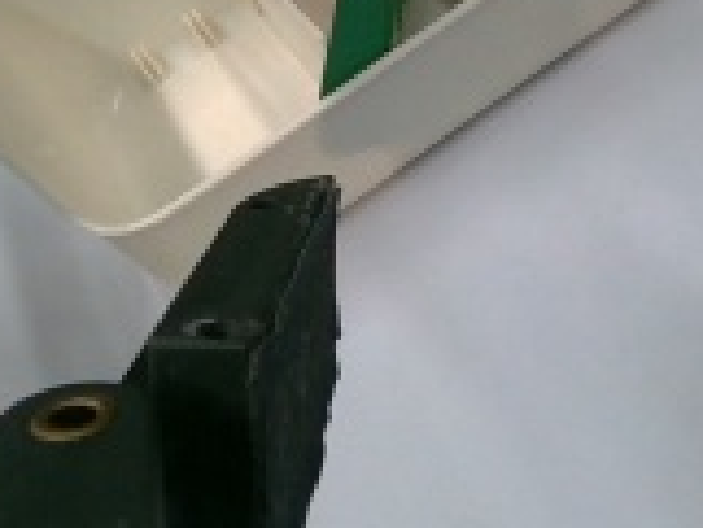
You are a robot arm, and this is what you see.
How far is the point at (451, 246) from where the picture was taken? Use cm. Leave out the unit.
28.5
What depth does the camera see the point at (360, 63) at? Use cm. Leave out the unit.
26.7
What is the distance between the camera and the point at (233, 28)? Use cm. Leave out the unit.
38.7
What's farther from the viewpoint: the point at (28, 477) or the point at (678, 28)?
point at (678, 28)
